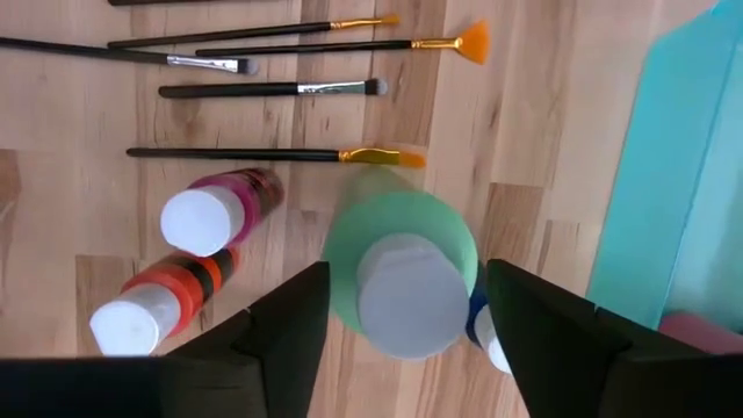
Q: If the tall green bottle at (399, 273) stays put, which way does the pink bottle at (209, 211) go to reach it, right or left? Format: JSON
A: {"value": "right"}
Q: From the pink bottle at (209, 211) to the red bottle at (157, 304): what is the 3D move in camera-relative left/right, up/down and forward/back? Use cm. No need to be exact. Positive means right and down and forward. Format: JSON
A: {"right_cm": -3, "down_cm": 4, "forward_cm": 1}
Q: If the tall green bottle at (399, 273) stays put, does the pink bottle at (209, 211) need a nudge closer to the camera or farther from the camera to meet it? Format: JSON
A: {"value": "closer"}
